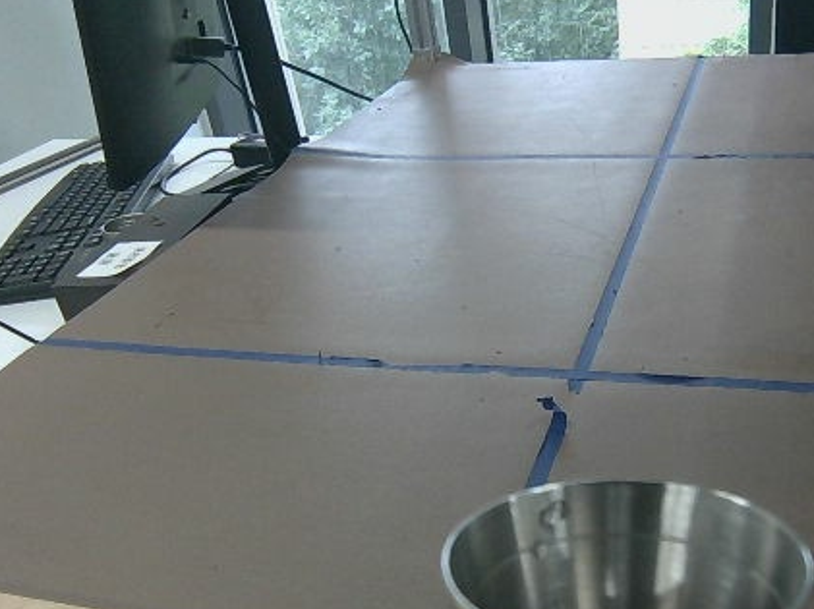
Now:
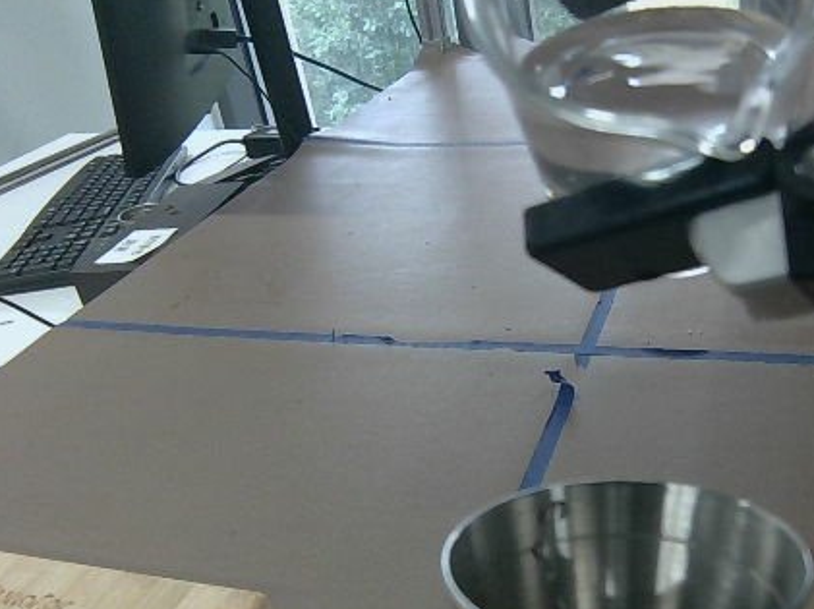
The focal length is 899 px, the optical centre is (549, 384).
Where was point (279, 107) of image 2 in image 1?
[267, 115]
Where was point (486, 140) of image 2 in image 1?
[477, 153]
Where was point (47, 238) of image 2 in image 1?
[29, 248]
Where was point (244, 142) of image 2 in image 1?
[231, 150]
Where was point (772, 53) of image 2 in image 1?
moved
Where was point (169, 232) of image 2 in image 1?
[153, 246]
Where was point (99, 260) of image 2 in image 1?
[82, 272]
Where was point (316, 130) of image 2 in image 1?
[304, 140]
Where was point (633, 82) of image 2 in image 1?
moved
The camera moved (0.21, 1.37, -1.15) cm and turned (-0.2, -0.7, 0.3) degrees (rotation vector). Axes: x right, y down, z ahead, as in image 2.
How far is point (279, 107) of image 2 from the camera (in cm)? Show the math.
Same point in image 1: (267, 115)
Lens distortion: small
Corrected for the turn = (267, 115) rotated by (0.2, 0.7, -0.3) degrees = (277, 114)
Parallax in y = 114 − 107 = 7 px, too small to triangulate
Depth by eye ≈ 105.0 cm
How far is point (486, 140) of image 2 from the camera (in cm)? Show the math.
Same point in image 1: (477, 153)
Lens distortion: small
Corrected for the turn = (477, 153) rotated by (0.2, 0.7, -0.3) degrees = (487, 150)
Parallax in y = 150 − 140 = 10 px
Pixels from centre = 150 − 384 = -234 px
Depth = (focal length × move down − pixels from centre × move ahead) / parallax = (899 × 1.37 − (-234) × (-1.15)) / 10 = (1231.63 − 269.1) / 10 = 962.53 / 10 = 96.3 cm
